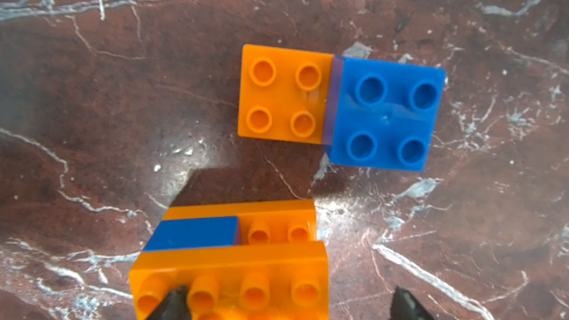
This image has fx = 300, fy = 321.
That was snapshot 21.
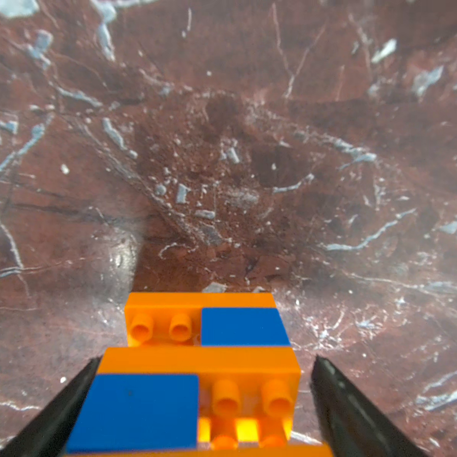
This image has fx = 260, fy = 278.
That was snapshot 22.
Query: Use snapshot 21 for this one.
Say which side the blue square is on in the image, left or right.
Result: right
